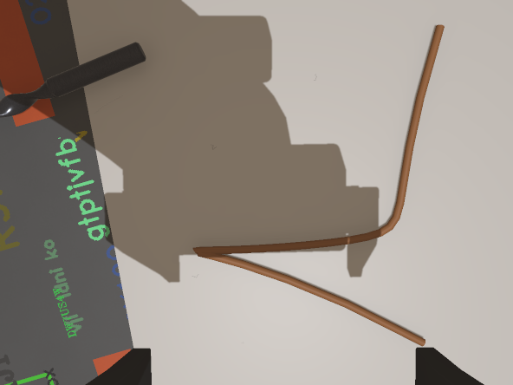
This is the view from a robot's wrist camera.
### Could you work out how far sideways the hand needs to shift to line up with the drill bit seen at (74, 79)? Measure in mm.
101 millimeters left

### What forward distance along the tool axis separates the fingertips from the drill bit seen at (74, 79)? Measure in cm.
7 centimeters

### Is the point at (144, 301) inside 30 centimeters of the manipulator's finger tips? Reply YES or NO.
YES

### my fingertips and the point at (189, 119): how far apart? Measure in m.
0.13 meters

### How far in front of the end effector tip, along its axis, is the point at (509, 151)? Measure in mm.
86 millimeters

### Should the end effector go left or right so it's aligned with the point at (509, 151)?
right

